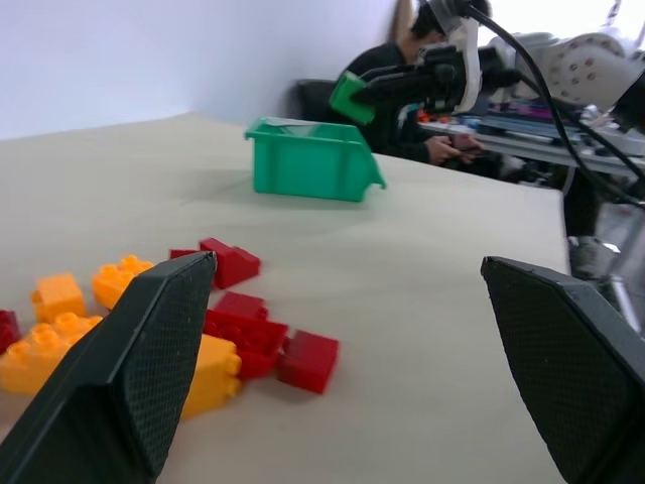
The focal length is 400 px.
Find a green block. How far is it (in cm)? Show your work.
Pixel: (320, 160)
Opposite edges: (254, 154), (377, 165)
Size in pixels = sqrt((377 - 254)**2 + (165 - 154)**2) = 123 px
Actual size ~ 14.4 cm
Distance = focal length * actual size / size in pixels = 400 * 14.4 / 123 = 46.8 cm
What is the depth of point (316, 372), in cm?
20.6
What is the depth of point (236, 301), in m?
0.251
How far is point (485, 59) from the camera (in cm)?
35.5
